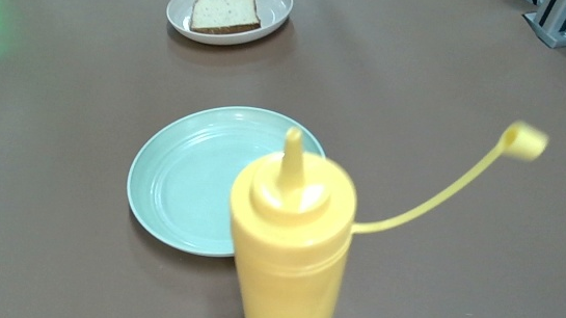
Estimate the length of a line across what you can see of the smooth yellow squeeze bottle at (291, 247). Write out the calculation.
True size ≈ 5.6 cm
Edge pixels: (235, 247), (348, 247)
Size in pixels = 348 - 235 = 113 px
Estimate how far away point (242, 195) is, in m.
0.190
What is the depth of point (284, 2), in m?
0.638
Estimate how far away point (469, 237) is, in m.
0.363
